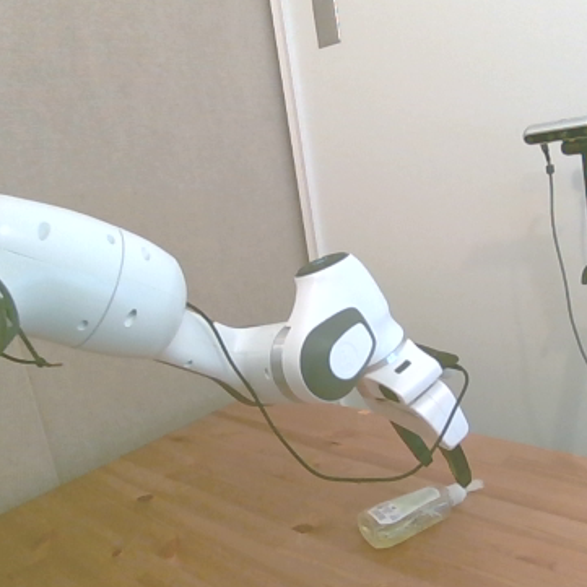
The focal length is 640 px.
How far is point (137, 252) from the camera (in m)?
0.526
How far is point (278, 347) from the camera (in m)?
0.693
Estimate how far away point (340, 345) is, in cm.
67.9
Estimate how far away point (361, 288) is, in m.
0.731
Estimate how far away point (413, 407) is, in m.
0.734
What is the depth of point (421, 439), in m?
0.898
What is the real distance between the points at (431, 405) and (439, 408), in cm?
1.1
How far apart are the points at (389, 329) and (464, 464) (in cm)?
20.8
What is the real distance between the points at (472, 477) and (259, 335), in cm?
33.7
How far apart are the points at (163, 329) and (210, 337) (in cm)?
16.2
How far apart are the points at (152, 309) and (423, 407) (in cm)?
33.6
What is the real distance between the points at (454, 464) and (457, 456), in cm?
1.1
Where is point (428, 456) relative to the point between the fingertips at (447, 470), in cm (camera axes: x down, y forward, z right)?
-1.3, 3.1, -2.3
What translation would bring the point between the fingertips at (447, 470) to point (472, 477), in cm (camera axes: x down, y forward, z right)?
-0.1, -4.2, 2.6
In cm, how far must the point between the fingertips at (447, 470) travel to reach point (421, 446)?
5.0
